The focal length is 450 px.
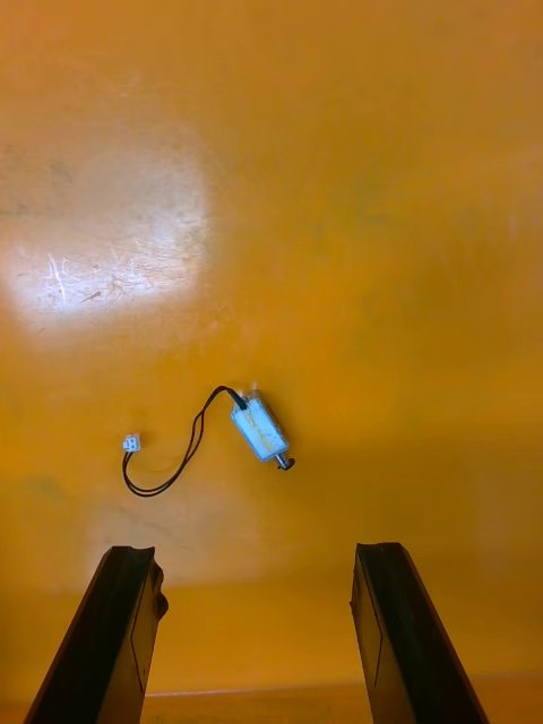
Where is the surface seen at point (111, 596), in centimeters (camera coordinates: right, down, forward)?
(-2.9, 4.7, 8.4)

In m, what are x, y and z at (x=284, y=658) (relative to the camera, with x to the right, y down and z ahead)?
(0.010, 0.124, 0.177)

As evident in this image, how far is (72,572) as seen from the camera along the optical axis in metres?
0.17

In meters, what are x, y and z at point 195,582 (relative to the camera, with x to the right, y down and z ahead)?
(-0.025, 0.090, 0.172)

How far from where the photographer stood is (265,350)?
0.15 m

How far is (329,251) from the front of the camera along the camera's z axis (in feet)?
0.47

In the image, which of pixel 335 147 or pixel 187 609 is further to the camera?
pixel 187 609

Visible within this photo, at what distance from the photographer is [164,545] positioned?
6.67 inches

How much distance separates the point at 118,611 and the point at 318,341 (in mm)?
98

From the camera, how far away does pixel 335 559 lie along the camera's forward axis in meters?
0.17

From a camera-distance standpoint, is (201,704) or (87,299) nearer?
(87,299)

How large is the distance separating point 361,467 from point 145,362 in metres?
0.09

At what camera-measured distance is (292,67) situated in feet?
0.44

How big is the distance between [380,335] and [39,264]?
118 millimetres

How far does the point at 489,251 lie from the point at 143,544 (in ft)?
0.53

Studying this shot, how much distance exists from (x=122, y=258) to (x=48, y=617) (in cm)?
14.9

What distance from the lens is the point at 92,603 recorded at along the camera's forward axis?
8.3 cm

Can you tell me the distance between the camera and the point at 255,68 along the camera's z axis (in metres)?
0.14

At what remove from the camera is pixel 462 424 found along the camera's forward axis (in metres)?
0.15

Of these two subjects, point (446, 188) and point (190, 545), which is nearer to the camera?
point (446, 188)

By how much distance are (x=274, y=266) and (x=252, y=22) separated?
7.3cm
